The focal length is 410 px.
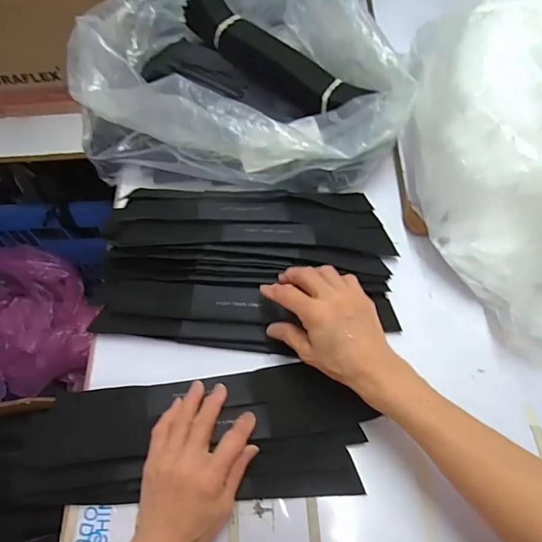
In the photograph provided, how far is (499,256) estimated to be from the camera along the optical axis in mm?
419

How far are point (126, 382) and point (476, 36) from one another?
48.7 cm

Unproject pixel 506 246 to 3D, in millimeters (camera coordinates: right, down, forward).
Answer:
(233, -21, 412)

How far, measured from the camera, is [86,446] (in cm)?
39.7

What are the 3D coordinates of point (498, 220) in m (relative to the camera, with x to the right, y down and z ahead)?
(0.224, -0.047, 0.414)

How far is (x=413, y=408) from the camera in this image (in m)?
0.308

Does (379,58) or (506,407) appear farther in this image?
(379,58)

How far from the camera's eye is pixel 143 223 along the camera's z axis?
1.568ft

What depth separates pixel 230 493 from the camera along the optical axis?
326 mm

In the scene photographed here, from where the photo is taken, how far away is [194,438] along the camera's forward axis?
34.2 centimetres

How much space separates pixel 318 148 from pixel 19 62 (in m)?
0.538

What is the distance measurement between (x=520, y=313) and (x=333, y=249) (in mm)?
202

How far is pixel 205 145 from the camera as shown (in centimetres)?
50.6

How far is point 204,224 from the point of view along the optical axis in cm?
47.0

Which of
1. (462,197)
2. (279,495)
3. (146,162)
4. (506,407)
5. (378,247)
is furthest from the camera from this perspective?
(146,162)

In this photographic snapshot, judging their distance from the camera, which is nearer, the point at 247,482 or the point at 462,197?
the point at 247,482

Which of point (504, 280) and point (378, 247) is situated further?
point (378, 247)

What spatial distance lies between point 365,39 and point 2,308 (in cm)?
102.4

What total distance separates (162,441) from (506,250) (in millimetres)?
379

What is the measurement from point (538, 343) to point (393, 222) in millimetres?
208

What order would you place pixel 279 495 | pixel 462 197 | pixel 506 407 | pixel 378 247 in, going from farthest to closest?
pixel 378 247 → pixel 462 197 → pixel 506 407 → pixel 279 495

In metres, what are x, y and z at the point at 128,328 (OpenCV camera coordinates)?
(-0.159, 0.067, 0.449)

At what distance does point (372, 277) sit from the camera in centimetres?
46.1
